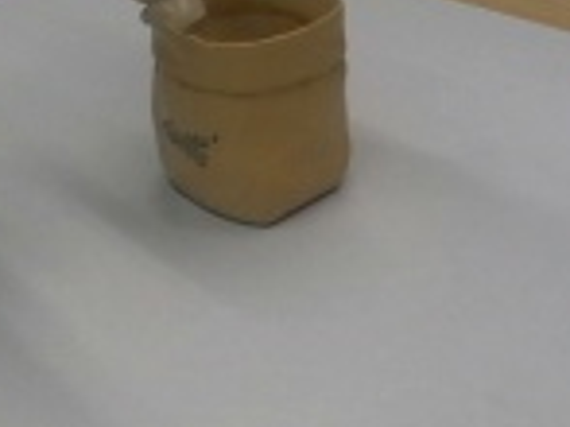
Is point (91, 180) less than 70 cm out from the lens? Yes
